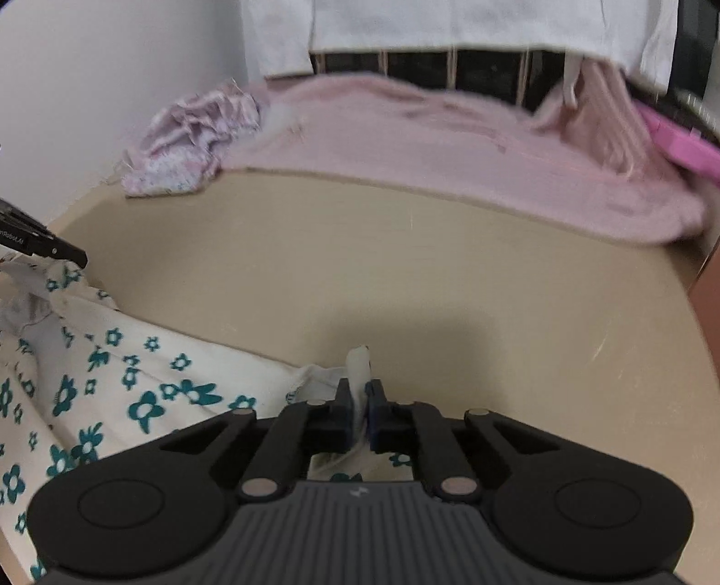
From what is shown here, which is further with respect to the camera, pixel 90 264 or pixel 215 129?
pixel 215 129

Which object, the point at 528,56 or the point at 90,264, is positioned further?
the point at 528,56

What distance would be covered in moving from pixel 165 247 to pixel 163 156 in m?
0.199

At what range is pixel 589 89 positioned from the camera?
14.13 inches

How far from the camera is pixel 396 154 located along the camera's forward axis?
1.308ft

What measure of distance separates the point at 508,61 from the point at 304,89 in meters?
0.380

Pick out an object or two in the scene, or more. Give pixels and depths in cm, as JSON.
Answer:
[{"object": "floral garment", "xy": [134, 384], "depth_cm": 17.0}]

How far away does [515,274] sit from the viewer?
25.2 cm

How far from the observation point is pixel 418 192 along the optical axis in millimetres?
347

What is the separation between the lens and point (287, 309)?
0.229 meters

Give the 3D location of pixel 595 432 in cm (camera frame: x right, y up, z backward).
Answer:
(13.7, -8.0, -15.2)

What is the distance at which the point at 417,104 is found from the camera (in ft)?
1.724

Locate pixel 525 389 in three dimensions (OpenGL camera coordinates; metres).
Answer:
(0.097, -0.056, -0.177)

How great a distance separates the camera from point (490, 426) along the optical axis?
7.8cm

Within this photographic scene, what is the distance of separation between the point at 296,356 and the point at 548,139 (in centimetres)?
51.5

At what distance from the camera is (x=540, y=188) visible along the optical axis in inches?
13.63

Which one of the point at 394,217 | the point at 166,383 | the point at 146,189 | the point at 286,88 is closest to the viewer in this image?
the point at 166,383

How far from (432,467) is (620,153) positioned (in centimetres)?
51.9
